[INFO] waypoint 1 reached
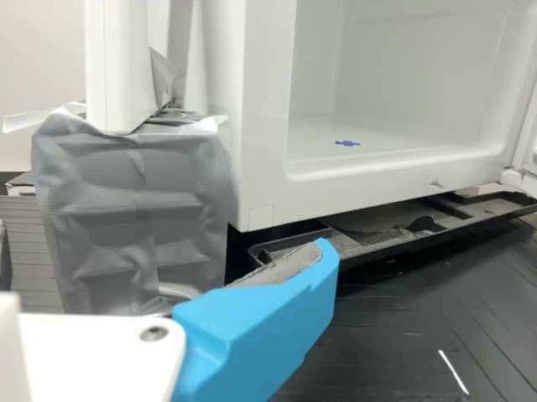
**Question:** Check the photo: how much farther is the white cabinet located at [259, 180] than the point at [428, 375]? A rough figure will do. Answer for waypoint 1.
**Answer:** I'd say 5 cm.

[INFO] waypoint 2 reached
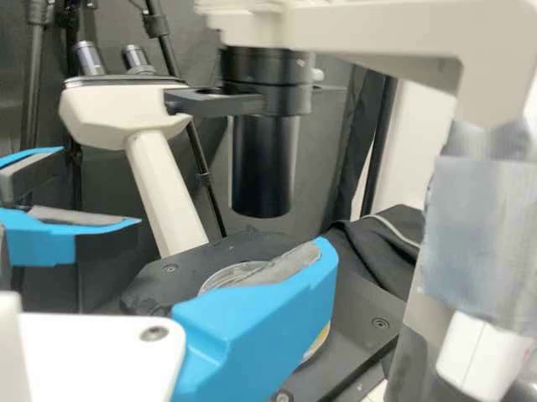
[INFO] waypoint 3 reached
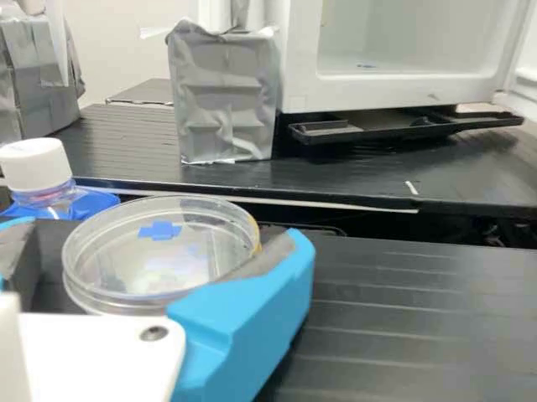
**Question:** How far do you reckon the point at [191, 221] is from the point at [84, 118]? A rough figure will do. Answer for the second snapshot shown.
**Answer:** Best guess: 16 cm.

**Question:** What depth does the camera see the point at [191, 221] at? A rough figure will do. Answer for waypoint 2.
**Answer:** The depth is 39 cm.

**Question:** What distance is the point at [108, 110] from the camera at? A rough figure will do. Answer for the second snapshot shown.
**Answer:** The point at [108, 110] sits about 40 cm away.

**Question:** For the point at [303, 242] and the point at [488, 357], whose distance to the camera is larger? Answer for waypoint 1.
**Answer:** The point at [303, 242] is more distant.

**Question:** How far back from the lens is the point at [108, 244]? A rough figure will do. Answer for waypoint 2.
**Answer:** Looks like 28 cm.

